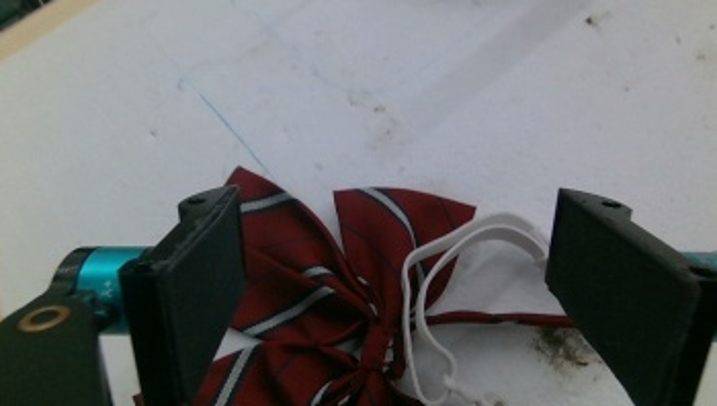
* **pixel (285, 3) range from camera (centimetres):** 26.4
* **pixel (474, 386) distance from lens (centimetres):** 15.8
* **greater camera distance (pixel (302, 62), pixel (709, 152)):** pixel (302, 62)
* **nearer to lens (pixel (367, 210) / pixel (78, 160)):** pixel (367, 210)
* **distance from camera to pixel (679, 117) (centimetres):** 19.0
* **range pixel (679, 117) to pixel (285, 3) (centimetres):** 21.3
